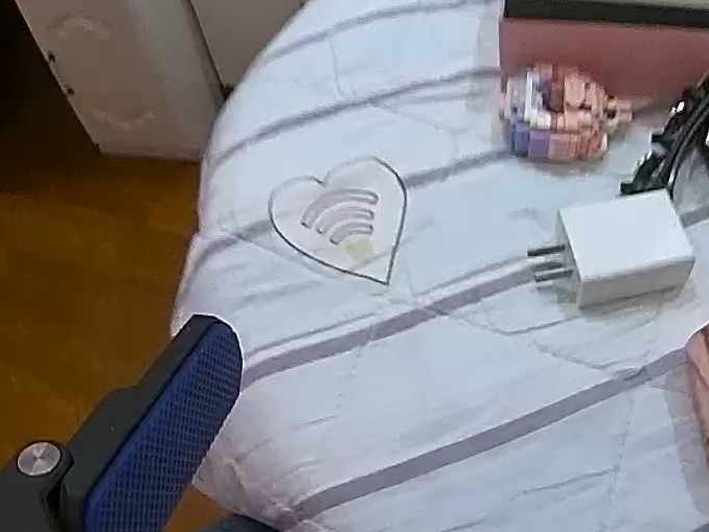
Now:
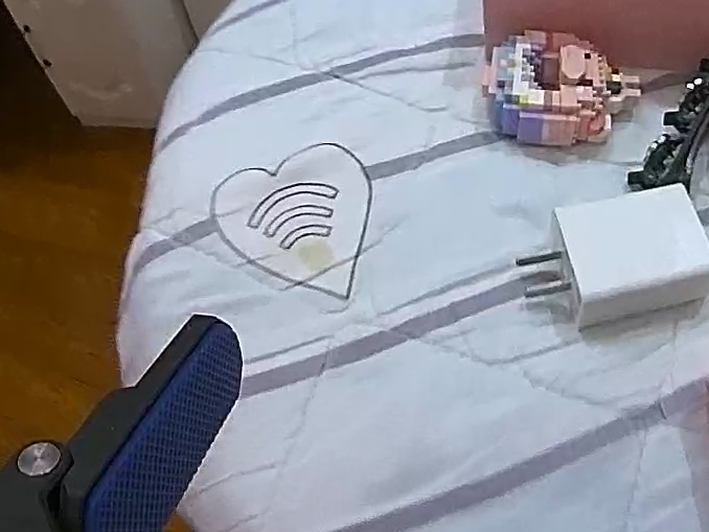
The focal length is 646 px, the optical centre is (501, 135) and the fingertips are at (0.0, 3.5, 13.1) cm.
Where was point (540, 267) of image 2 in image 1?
[547, 258]
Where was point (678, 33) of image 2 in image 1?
[666, 67]
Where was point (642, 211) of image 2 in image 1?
[631, 212]
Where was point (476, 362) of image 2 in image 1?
[494, 333]
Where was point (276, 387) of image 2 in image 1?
[326, 356]
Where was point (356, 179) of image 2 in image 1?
[392, 187]
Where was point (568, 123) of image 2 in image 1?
[570, 142]
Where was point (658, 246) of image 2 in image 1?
[644, 240]
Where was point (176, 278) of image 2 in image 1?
[236, 269]
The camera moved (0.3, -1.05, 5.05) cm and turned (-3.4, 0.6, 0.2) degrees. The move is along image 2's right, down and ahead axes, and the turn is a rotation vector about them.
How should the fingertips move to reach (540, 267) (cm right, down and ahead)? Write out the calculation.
Match in image 1: (547, 258)
Lens distortion: small
Without the rotation = (547, 258) rotated by (3.4, -0.6, -0.2) degrees = (540, 218)
Shift in y = 218 − 267 = -49 px
Pixels from centre = 218 − 135 = 83 px
Depth = (focal length × move down − pixels from centre × move ahead) ÷ shift = (646 × (-1.05) − 83 × 5.05) ÷ (-49) = (-678.3 − 419.15) ÷ (-49) = -1097.45 ÷ (-49) = 22.4 cm
Right of the camera = (x − centre x) × depth ÷ focal length = (540 − 501) × 22.4 ÷ 646 = 1.4 cm
Down from the camera = (y − centre y) × depth ÷ focal length = (267 − 135) × 22.4 ÷ 646 = 4.6 cm
From the fingertips = (right, down, depth) − fingertips = (1.4, 4.6, 22.4) − (0.0, 3.5, 13.1) = (1.4, 1.1, 9.3) cm
Between the fingers? no
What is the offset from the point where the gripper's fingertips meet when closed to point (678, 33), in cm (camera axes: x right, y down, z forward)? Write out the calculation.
Match in image 1: (666, 67)
Lens distortion: too large to triangulate
Depth by eye ≈ 27.6 cm
Right of the camera ≈ 7.8 cm
Down from the camera ≈ -4.5 cm
From the fingertips = (right, down, depth) − fingertips = (7.8, -4.5, 27.6) − (0.0, 3.5, 13.1) = (7.8, -8.0, 14.5) cm
Between the fingers? no
